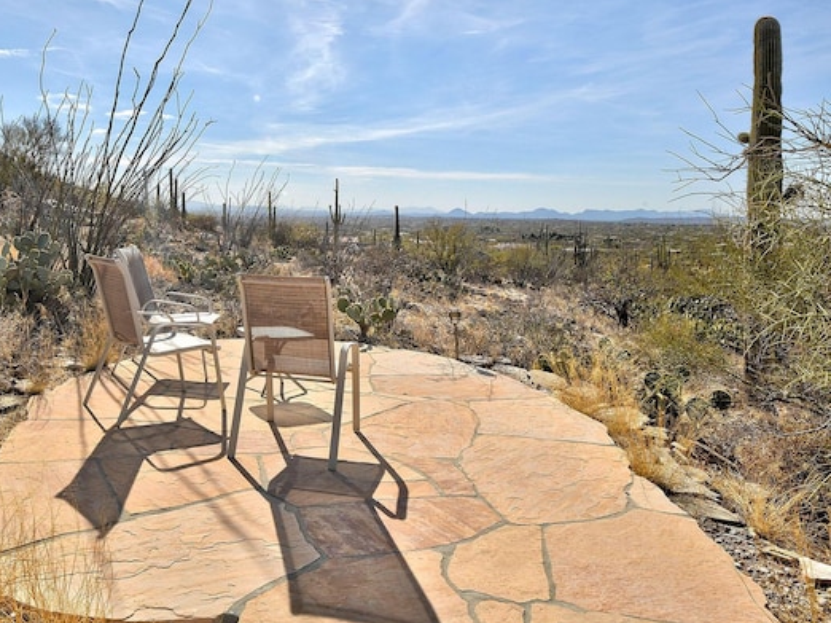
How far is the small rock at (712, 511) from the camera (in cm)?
318.4
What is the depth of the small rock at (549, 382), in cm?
559.4
